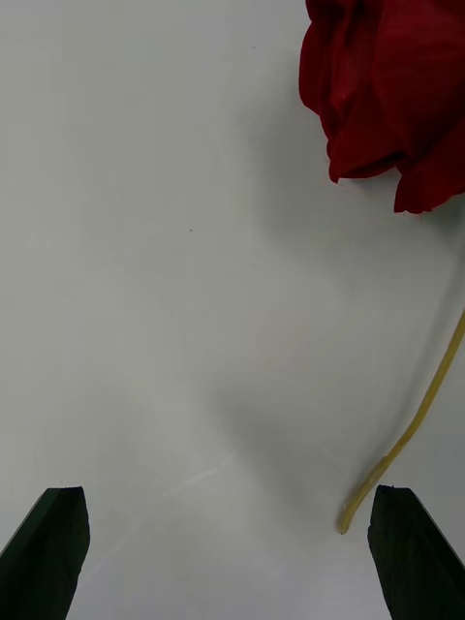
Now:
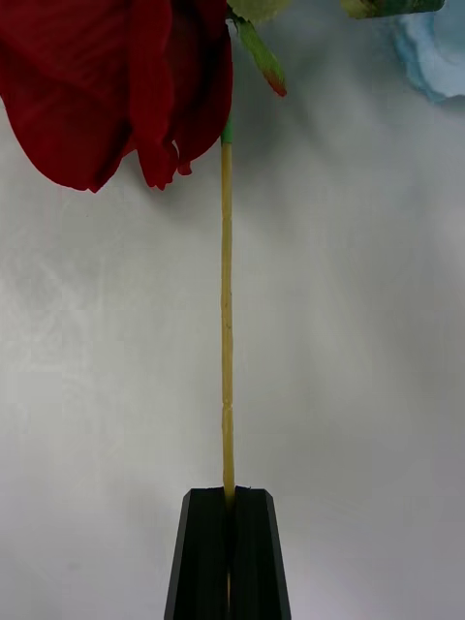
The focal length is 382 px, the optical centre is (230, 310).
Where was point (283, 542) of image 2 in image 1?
out of view
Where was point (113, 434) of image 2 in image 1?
out of view
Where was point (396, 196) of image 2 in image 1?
out of view
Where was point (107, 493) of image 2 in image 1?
out of view
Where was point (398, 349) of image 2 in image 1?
out of view
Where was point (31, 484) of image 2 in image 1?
out of view
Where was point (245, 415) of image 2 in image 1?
out of view
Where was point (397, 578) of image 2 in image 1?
out of view
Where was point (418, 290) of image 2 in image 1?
out of view
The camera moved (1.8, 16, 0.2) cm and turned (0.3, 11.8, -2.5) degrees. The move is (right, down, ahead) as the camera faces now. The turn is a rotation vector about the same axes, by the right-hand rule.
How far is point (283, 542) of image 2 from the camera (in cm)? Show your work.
Match in image 1: out of view, so can't triangulate
Depth by eye: about 17.0 cm
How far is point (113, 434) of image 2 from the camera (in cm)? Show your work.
Match in image 1: out of view, so can't triangulate
Depth by eye: about 16.5 cm
